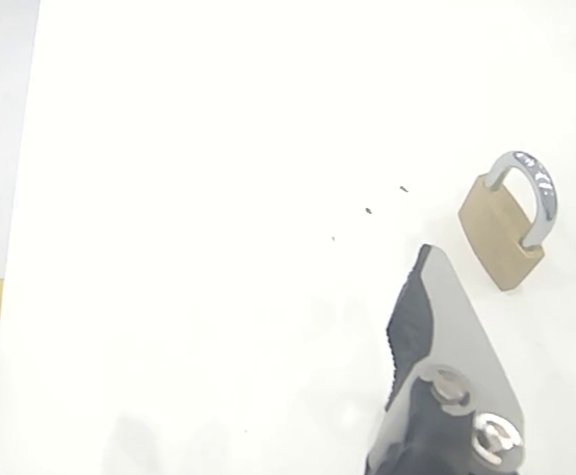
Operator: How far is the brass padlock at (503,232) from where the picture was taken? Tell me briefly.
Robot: In camera coordinates, the brass padlock at (503,232) has a depth of 23.8 cm.
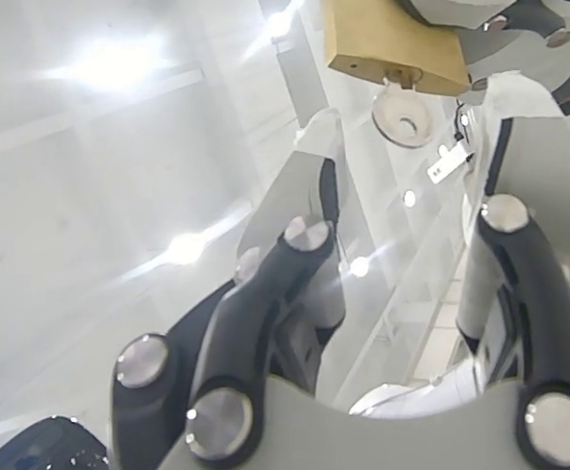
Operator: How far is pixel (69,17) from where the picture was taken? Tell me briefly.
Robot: In camera coordinates, pixel (69,17) has a depth of 350.4 cm.
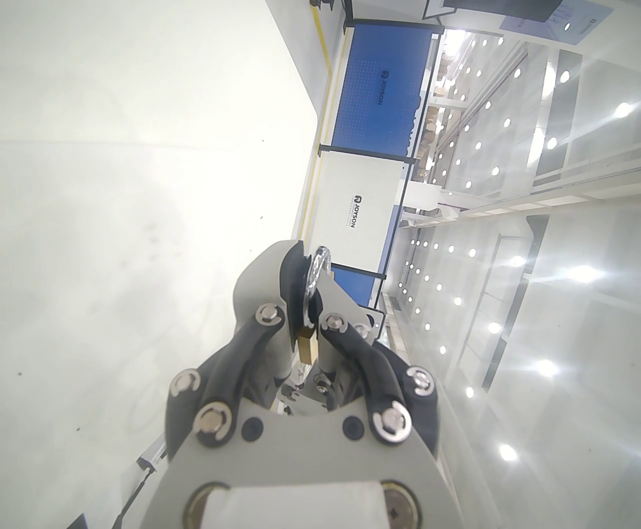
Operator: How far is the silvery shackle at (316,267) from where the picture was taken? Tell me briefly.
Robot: In camera coordinates, the silvery shackle at (316,267) has a depth of 12.0 cm.
